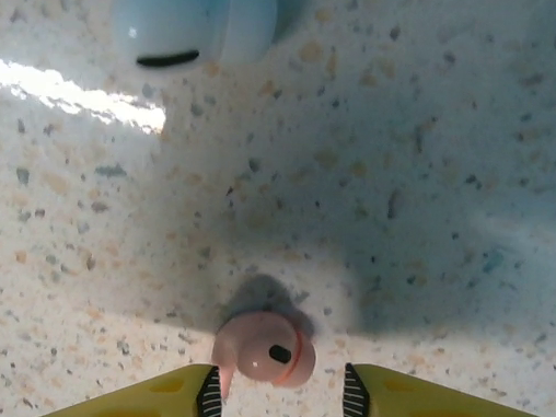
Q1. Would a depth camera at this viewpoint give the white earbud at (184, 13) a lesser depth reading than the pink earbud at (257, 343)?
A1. yes

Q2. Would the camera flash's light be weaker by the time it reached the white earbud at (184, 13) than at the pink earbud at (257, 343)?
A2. no

